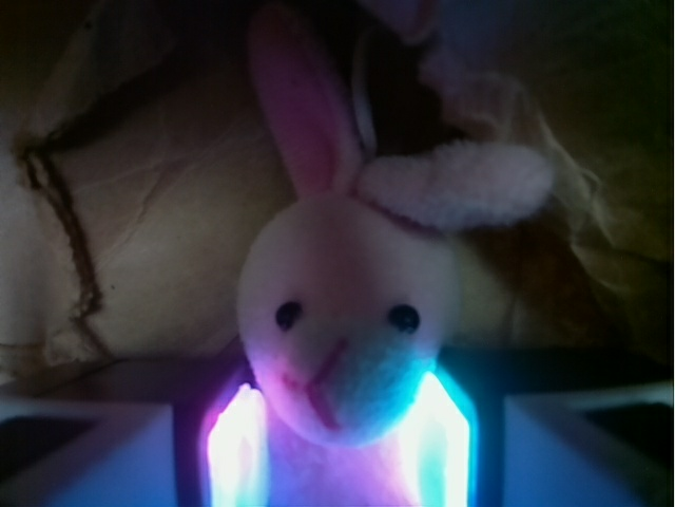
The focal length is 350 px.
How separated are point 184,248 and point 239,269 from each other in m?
0.010

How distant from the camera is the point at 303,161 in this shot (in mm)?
62

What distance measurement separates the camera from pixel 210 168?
61 mm

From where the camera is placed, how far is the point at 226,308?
0.209 ft

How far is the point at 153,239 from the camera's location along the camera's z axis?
0.060 meters

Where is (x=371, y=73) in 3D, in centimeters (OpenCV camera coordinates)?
(0.9, -3.4, 6.2)

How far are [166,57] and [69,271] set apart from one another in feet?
0.134

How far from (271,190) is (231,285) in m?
0.019

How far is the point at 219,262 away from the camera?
0.063m

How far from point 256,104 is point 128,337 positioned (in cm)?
4.8

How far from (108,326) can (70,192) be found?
2.4 centimetres

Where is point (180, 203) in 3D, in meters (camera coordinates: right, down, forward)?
(-0.025, -0.010, 0.061)

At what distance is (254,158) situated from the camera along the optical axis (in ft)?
0.205

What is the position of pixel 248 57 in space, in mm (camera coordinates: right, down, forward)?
(-13, -36, 60)

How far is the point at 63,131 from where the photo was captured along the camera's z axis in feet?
0.179

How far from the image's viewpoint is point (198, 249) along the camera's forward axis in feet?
0.203

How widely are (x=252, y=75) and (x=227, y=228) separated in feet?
0.090

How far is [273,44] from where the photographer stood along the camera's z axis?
0.058 m
